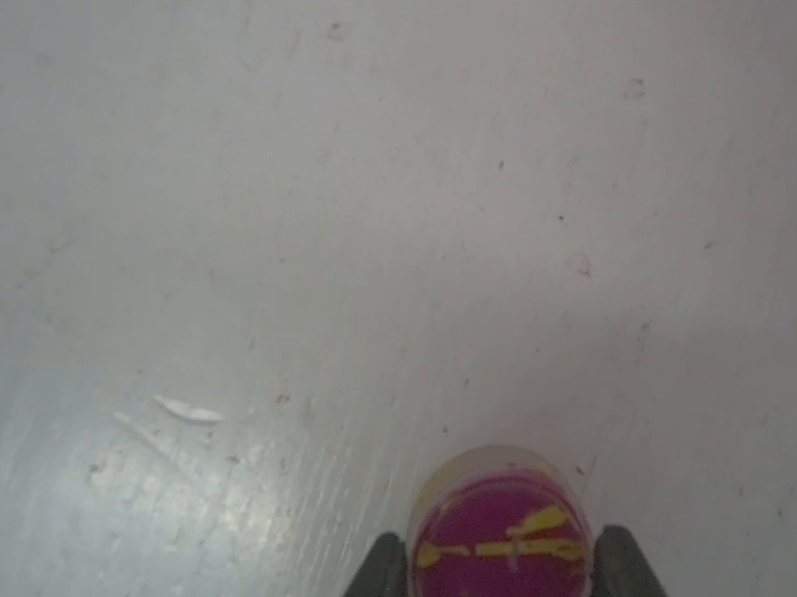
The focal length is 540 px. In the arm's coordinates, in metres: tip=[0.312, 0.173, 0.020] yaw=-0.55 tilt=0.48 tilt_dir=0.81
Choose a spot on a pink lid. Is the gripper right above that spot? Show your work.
Pink lid: at (499, 576)
Where the gripper would land: (475, 560)
Error right in the image ≈ 0.002 m
Error up in the image ≈ 0.005 m (measured in the arm's xy plane; from this camera angle, the point appears below the landing spot)
Image right, in the arm's axes = (cos(yaw), sin(yaw)) = (cos(-0.55), sin(-0.55)) = (0.853, -0.523)
Image up, in the arm's axes = (-sin(yaw), cos(yaw)) = (0.523, 0.853)
Move = error right × image right + error up × image up = 0.002 × (0.853, -0.523) + 0.005 × (0.523, 0.853) = (0.004, 0.003) m
New position = tip + move = (0.312, 0.173) + (0.004, 0.003) = (0.316, 0.176) m
Distance to move = √(0.004² + 0.003²) = 0.005 m
Lined up (within 0.02 m)? 0.005 < 0.02, so yes
